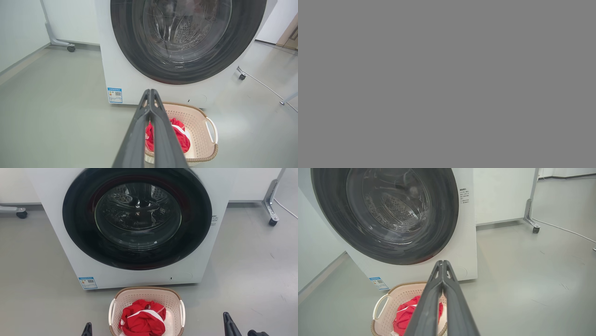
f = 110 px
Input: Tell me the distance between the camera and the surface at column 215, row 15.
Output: 39.3 centimetres
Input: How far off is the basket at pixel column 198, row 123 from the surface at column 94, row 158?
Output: 47.1 centimetres
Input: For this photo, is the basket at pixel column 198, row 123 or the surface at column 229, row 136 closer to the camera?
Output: the basket at pixel column 198, row 123
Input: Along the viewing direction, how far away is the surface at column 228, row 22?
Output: 38.8 centimetres
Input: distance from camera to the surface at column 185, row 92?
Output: 59.5 centimetres
